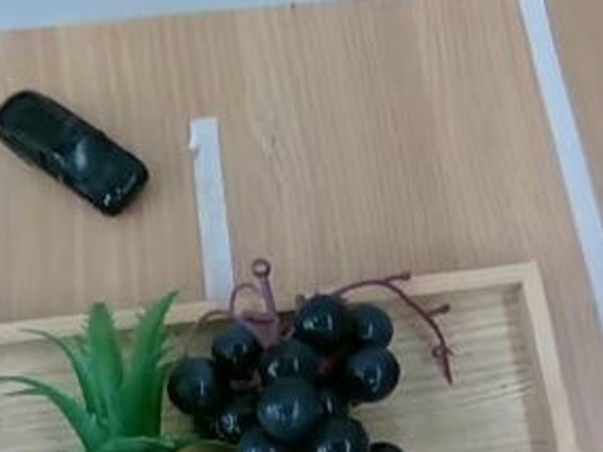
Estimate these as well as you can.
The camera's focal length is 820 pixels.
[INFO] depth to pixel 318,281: 35.4 cm.
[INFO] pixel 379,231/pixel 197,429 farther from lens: Pixel 379,231.
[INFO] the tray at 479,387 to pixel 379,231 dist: 8.2 cm.
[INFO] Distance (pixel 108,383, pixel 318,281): 10.5 cm.
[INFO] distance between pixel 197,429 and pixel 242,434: 2.8 cm.
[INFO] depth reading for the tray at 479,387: 32.6 cm.
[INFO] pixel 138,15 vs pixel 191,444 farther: Pixel 138,15.
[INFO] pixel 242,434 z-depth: 28.7 cm.
